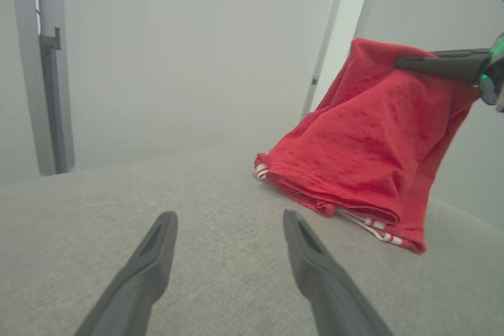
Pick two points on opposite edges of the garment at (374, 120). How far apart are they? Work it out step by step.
Physical span ≈ 19.5 cm
Endpoints: (337, 210), (406, 46)
Apparent span = √((406 − 337)² + (210 − 46)²) = 178 px
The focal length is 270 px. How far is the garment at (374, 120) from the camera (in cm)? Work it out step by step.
Distance = focal length × physical span / apparent span = 270 × 19.5 / 178 = 29.6 cm
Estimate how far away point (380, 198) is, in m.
0.272
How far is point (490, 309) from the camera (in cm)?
20.9
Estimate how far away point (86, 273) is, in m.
0.152
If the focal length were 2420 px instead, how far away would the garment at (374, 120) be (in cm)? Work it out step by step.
Distance = focal length × physical span / apparent span = 2420 × 19.5 / 178 = 265.1 cm
